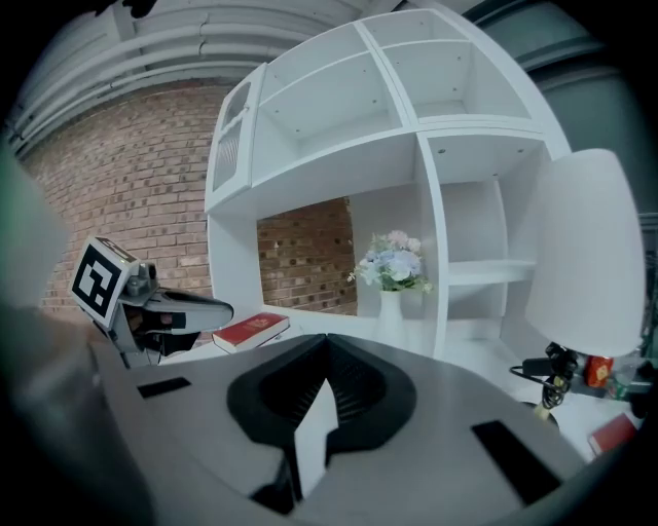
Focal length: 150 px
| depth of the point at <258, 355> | 7.2 centimeters |
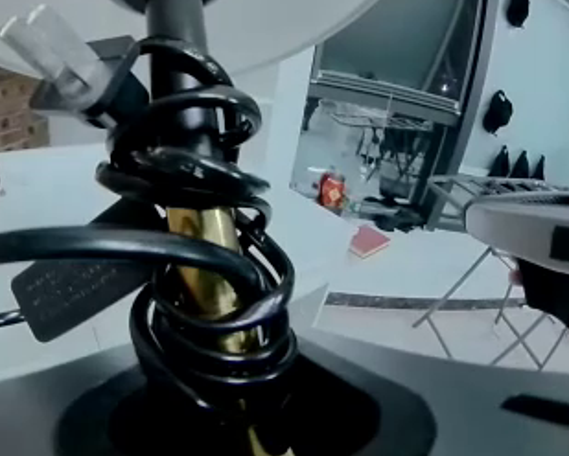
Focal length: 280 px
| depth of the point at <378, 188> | 175.1 centimeters |
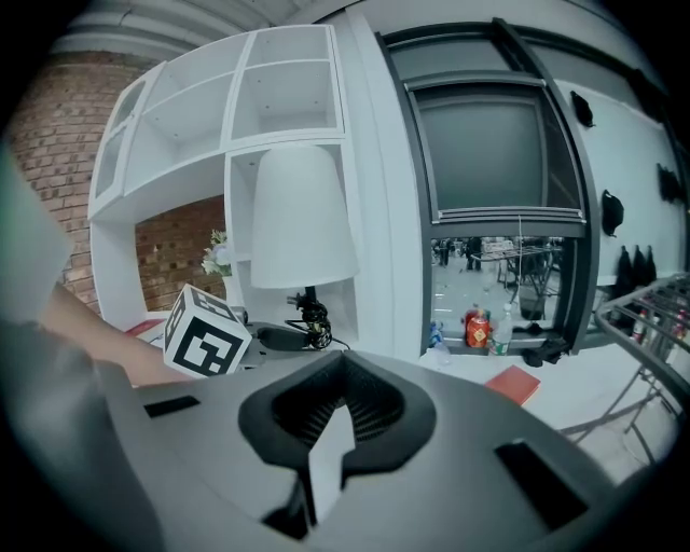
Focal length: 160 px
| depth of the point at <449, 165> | 61.9 centimeters |
